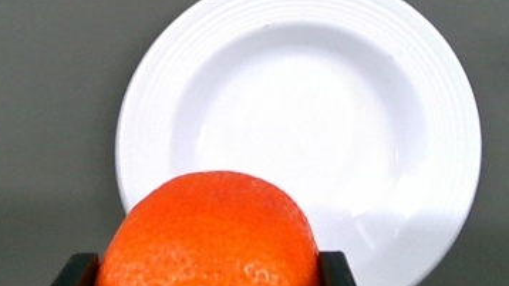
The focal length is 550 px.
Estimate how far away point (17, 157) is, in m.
0.361
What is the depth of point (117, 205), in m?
0.366
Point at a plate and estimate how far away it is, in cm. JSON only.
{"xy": [304, 80], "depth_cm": 34.3}
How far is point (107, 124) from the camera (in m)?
0.359
